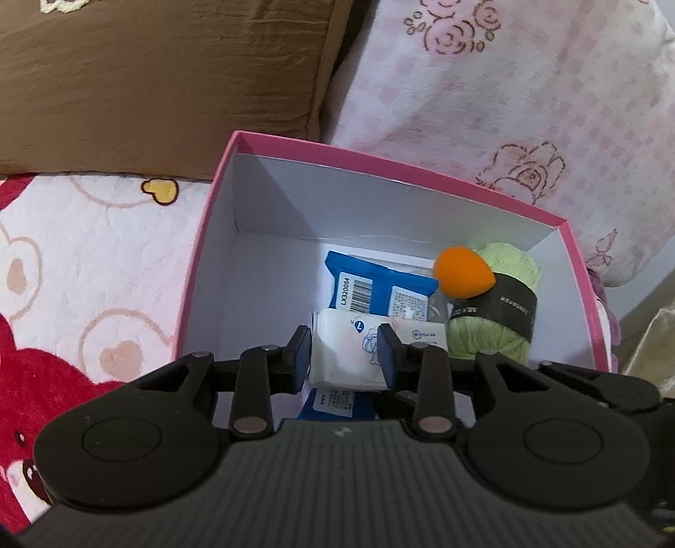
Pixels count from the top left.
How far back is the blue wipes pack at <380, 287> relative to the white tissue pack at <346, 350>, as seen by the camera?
About 48mm
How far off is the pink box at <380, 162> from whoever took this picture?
About 193mm
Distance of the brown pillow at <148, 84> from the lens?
About 172mm
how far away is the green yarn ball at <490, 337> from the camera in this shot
About 216mm
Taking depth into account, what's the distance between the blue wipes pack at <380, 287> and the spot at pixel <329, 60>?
About 180mm
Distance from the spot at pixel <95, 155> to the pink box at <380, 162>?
About 250mm
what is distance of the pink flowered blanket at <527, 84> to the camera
About 200mm
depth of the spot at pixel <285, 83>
About 203mm
